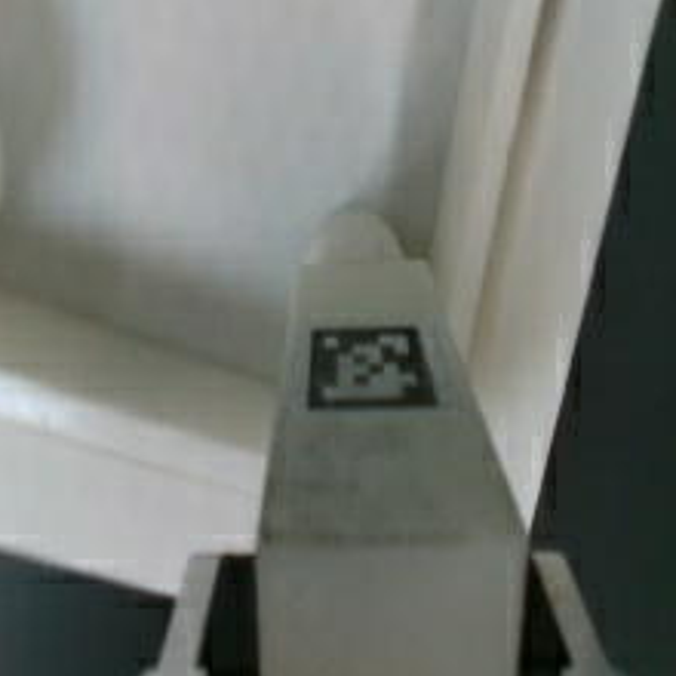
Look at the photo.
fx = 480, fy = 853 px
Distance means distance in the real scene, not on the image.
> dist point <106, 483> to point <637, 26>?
13.7 cm.
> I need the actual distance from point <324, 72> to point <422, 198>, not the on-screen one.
3.4 cm.
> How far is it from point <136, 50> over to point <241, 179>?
3.2 cm.
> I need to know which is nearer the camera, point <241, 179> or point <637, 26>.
Point <637, 26>.
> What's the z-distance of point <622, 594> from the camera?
17.0 cm.
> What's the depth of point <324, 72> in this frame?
12.9 cm.
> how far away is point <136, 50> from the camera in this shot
12.6 cm.
